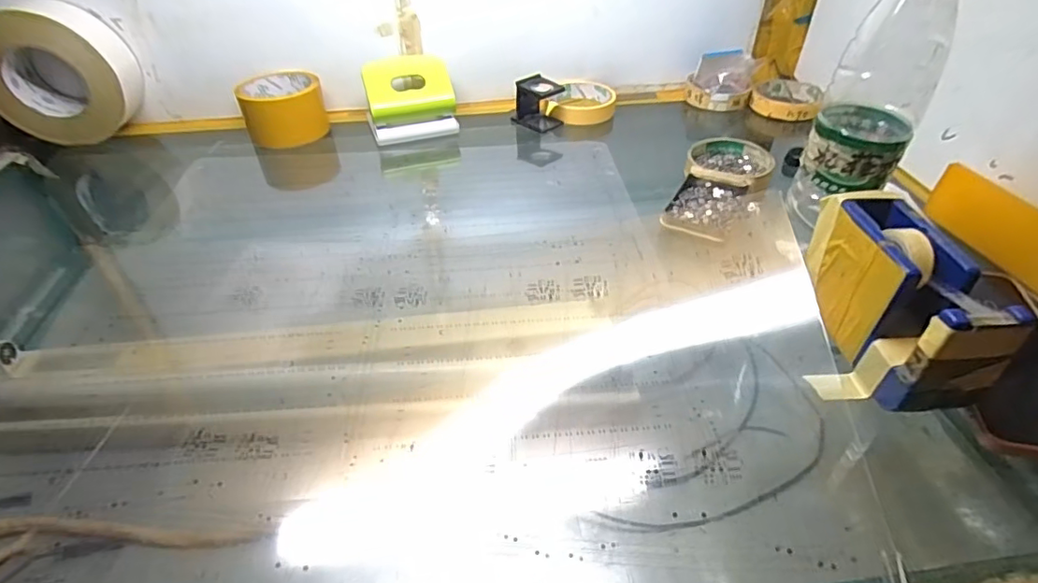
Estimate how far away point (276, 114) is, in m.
0.601
